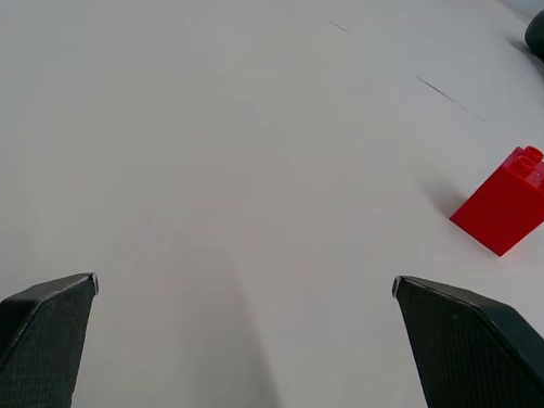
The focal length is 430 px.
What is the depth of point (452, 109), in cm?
31.6
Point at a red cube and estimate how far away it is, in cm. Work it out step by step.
Location: (514, 199)
Edge pixels: (491, 175), (541, 223)
Span in the image = sqrt((541 - 491)**2 + (223 - 175)**2) = 69 px
Actual span ~ 3.2 cm
Distance = focal length * actual span / span in the image = 430 * 3.2 / 69 = 19.9 cm
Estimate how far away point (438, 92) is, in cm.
32.9
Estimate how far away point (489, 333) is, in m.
0.067
